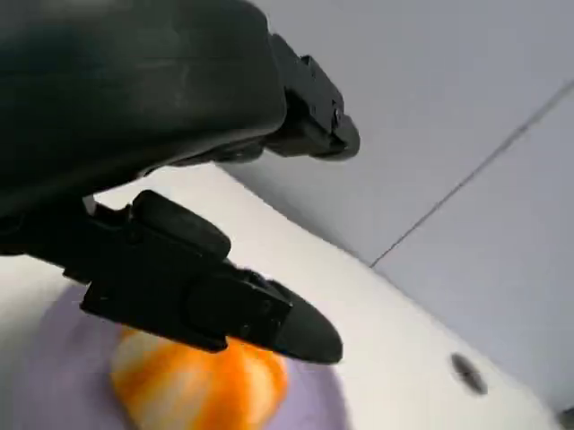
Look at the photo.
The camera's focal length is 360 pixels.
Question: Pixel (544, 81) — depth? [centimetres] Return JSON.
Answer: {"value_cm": 37.4}

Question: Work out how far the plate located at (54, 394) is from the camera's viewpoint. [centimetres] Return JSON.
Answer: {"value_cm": 16.9}

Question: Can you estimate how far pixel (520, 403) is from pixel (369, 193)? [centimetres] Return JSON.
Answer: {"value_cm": 40.1}

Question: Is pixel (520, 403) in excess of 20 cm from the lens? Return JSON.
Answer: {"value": true}

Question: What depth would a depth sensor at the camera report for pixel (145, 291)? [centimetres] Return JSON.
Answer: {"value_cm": 8.2}

